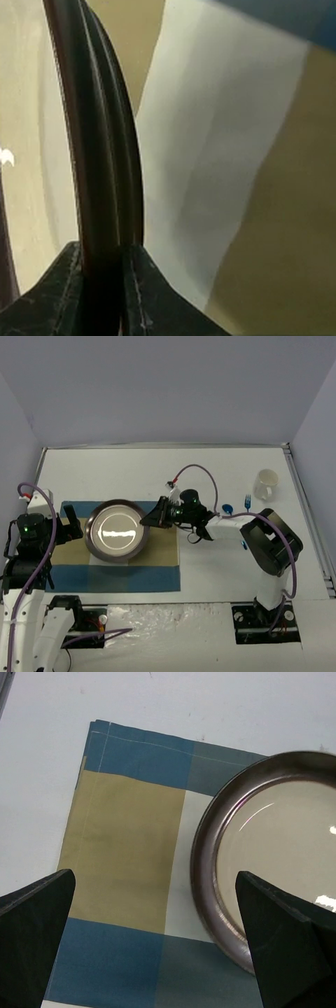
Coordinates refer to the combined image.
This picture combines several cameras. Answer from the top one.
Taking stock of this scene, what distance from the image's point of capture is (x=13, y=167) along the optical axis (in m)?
0.267

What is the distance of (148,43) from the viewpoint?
0.383 metres

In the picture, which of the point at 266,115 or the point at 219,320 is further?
the point at 219,320

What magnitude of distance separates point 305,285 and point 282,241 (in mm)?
23

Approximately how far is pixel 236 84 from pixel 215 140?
0.109 ft

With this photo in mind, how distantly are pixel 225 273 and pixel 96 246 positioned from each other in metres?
0.188

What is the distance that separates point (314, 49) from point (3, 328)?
0.215 m

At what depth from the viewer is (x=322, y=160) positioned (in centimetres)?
25.1

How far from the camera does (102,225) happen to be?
0.123m

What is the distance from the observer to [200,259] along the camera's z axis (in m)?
0.313

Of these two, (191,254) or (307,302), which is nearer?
(307,302)

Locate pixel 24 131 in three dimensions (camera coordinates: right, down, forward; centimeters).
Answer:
(-6.8, -1.7, 25.2)

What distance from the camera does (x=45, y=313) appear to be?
3.53 inches

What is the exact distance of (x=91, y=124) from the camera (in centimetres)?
12.3

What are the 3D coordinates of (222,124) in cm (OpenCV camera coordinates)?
(3.0, -2.4, 30.9)

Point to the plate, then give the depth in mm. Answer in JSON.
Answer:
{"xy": [69, 95], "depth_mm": 122}

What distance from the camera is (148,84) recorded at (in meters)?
0.380

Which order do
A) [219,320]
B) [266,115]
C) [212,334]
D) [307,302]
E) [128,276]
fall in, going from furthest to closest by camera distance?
[219,320]
[266,115]
[307,302]
[128,276]
[212,334]
